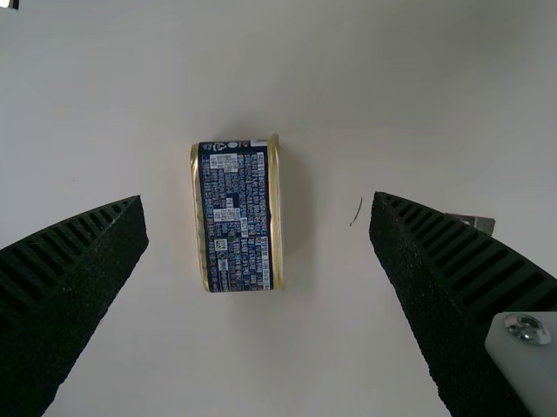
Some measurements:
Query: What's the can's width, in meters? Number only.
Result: 0.048
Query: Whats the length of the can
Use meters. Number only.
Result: 0.088
